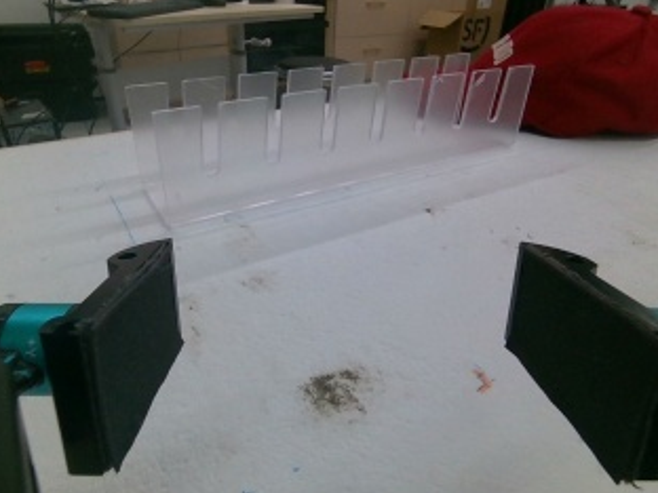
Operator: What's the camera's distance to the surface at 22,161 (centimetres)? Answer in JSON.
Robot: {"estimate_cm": 33.5}
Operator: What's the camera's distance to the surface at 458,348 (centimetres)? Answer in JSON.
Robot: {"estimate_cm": 18.8}
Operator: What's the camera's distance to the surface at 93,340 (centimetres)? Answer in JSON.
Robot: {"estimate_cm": 6.5}
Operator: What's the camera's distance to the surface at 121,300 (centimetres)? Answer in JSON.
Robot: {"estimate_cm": 7.4}
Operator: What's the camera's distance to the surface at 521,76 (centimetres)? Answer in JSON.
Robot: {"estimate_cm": 36.1}
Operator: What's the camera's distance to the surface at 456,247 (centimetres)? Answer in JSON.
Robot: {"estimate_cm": 25.5}
